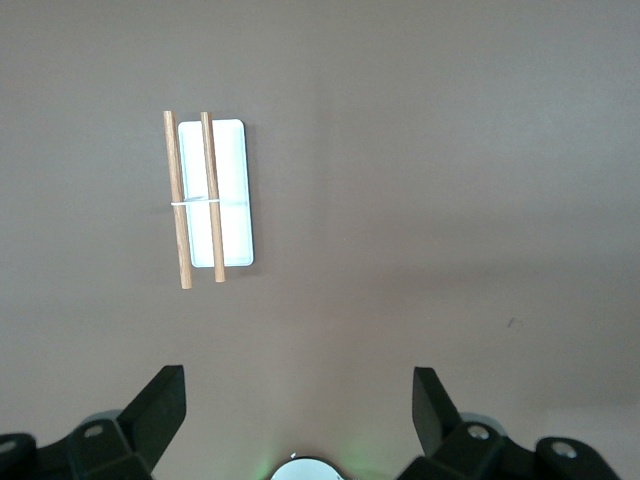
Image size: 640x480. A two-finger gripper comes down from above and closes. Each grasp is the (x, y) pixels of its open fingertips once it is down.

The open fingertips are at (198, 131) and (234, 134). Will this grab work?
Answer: No

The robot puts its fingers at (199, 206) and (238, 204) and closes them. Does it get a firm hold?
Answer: Yes

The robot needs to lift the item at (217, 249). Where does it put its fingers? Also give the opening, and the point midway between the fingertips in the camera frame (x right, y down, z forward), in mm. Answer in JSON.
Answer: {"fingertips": [[201, 202], [235, 197]], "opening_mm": 55, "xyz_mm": [-161, -68, 599]}

